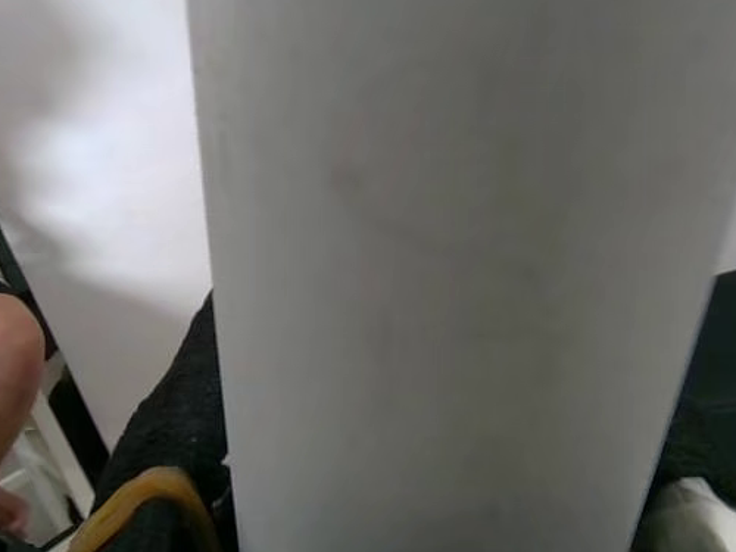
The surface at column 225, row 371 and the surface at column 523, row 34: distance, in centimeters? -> Estimated: 4.4 centimeters.
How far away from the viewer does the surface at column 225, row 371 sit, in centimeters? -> Looks like 6.4 centimeters.
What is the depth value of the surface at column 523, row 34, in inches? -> Maybe 1.7 inches.
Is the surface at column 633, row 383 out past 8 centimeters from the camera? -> No
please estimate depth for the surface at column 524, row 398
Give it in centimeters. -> Its depth is about 5.7 centimeters.
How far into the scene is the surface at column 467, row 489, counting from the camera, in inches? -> Looks like 2.4 inches.
